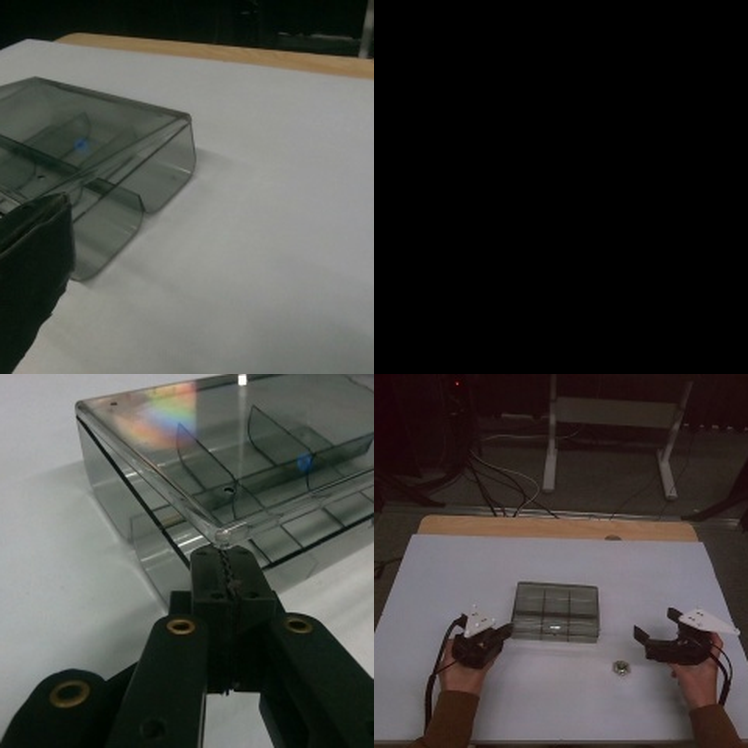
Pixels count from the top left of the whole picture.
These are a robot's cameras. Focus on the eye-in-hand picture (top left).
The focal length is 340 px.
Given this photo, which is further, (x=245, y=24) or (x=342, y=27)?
(x=342, y=27)

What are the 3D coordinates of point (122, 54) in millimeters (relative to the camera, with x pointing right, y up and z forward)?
(-91, 190, 486)

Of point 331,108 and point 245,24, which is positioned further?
point 245,24

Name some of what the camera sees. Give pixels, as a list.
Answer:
- box [45, 147]

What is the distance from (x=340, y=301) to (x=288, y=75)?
26.6 centimetres

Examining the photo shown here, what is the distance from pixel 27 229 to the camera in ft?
0.224

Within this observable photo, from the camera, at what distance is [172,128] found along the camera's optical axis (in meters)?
0.225

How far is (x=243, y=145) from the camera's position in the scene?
0.914 feet

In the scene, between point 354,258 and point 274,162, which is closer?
point 354,258

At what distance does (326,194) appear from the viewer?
0.225 m

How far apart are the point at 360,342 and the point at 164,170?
5.70 inches

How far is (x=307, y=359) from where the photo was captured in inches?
5.96

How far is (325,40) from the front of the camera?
1.963 metres

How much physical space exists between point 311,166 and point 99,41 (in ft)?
1.647

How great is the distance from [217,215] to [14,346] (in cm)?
16.9

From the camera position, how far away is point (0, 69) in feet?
1.661

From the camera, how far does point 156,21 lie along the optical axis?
154.6 centimetres

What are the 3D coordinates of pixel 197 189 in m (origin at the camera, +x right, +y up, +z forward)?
(0.008, -0.002, 0.247)
